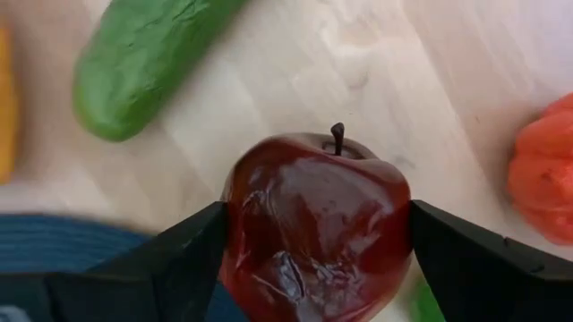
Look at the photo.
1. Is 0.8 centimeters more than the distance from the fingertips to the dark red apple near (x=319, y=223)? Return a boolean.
False
